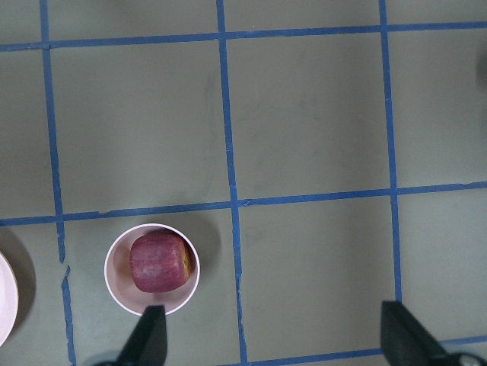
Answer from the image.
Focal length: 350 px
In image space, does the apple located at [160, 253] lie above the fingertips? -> yes
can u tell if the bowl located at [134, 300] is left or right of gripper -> left
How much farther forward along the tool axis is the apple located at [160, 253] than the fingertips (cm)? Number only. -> 26.8
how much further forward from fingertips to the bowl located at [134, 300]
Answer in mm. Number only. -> 297
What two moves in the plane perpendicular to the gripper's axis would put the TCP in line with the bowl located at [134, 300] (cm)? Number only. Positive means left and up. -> [+16.2, -12.9]
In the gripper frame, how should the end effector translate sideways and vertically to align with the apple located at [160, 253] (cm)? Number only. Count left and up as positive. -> [+11.9, -5.6]
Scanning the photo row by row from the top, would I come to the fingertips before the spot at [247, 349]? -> yes
